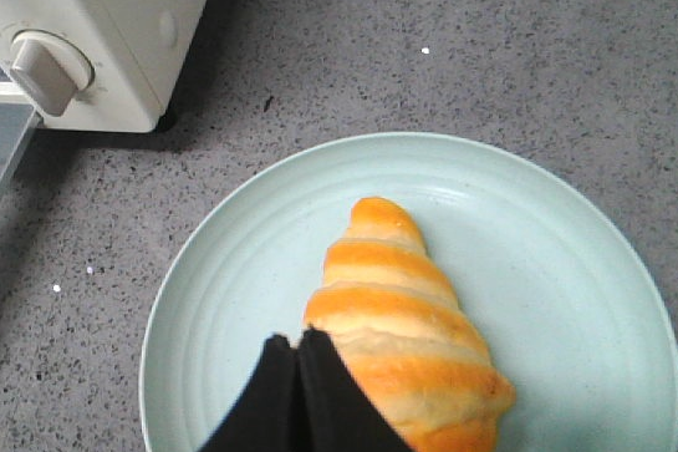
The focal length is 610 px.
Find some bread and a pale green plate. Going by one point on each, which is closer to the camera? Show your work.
Bread: at (409, 328), depth ~ 21.0 cm
Pale green plate: at (236, 301), depth ~ 27.5 cm
Compare the depths: 21.0 < 27.5
Answer: bread
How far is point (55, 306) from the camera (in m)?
0.298
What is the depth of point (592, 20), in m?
0.332
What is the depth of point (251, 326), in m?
0.270
